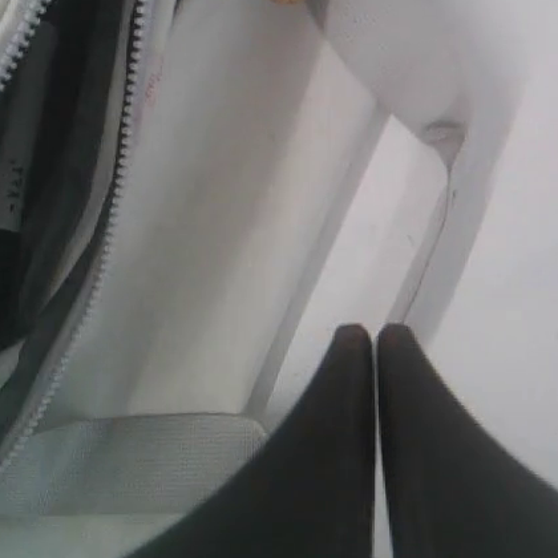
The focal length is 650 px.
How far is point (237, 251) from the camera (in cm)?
26.9
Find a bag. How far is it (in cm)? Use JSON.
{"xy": [219, 140], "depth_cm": 25.4}
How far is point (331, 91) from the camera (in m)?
0.26
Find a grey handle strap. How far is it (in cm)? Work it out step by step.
Position in the image: (134, 464)
Edge pixels: (115, 418), (116, 513)
Apparent span = √((116 - 115)² + (513 - 418)²) = 95 px
Real span ≈ 4.1 cm
Depth = focal length × real span / apparent span = 650 × 4.1 / 95 = 28.1 cm
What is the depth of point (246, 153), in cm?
25.7
